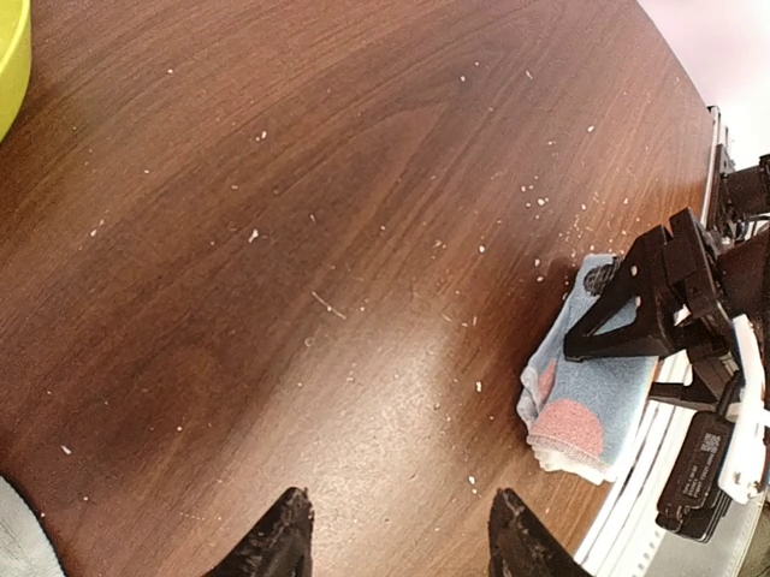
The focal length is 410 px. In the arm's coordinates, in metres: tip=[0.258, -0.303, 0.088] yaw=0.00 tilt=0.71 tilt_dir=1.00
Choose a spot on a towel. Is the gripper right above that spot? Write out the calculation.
Towel: pixel (579, 409)
Where the gripper would land: (321, 448)
Offset right in the image ~ 0.127 m
Offset up in the image ~ 0.013 m
Image right, in the arm's axes = (cos(yaw), sin(yaw)) = (cos(0.00), sin(0.00)) = (1.000, 0.000)
Image up, in the arm's axes = (-sin(yaw), cos(yaw)) = (0.000, 1.000)
Move = offset right * image right + offset up * image up = 0.127 * (1.000, 0.000) + 0.013 * (0.000, 1.000) = (0.127, 0.013) m
New position = tip + move = (0.258, -0.303) + (0.127, 0.013) = (0.385, -0.290) m
Length of the move = sqrt(0.127**2 + 0.013**2) = 0.128 m
Lined up (within 0.02 m)? 0.128 >= 0.02, so no
